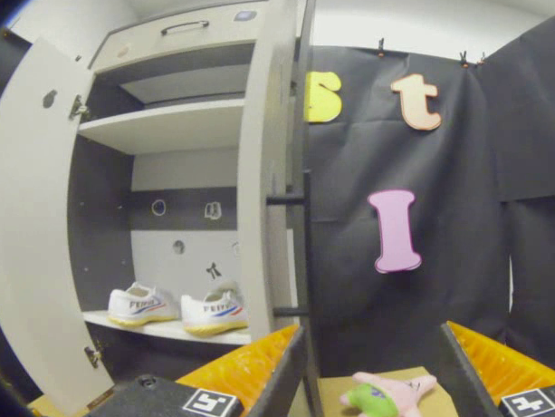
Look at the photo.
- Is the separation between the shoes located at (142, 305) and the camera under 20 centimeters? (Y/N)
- N
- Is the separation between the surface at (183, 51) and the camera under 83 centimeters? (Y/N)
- Y
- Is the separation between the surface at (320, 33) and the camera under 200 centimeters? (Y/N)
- Y
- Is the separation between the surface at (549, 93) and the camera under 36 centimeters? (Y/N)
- N
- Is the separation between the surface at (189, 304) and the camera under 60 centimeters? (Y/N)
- Y
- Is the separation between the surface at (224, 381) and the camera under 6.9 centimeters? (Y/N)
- N
